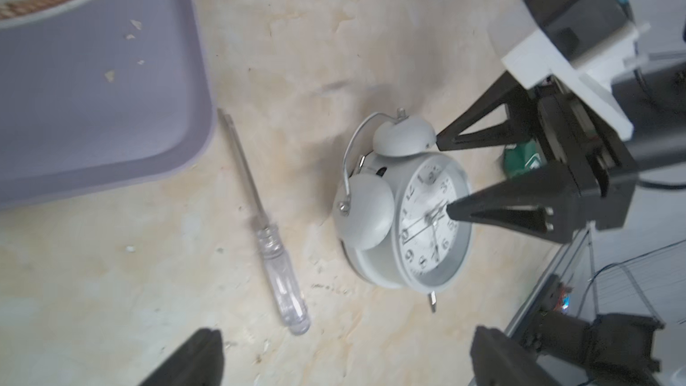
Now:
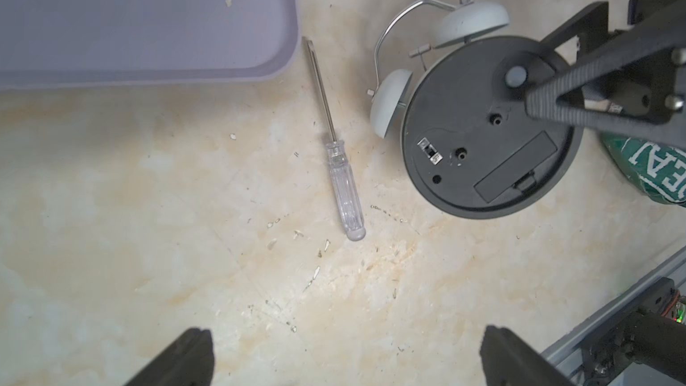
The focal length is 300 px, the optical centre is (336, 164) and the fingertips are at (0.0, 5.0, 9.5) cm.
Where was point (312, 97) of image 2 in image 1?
[234, 177]
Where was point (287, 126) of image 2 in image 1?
[205, 219]
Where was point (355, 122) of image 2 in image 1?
[289, 197]
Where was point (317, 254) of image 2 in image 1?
[255, 360]
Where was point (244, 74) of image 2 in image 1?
[143, 171]
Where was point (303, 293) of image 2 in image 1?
out of view
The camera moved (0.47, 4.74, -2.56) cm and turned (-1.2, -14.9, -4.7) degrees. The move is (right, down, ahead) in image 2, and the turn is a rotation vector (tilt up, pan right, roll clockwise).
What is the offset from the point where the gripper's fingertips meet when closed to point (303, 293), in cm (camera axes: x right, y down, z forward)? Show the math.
In image 1: out of view, so can't triangulate
Depth by eye ≈ 22.8 cm
Right of the camera ≈ -2.6 cm
Down from the camera ≈ 9.2 cm
Offset = (right, down, depth) - fingertips = (-2.6, 9.2, 22.8) - (0.0, 5.0, 9.5) = (-2.6, 4.2, 13.3) cm
Is that point where the fingertips would close? no
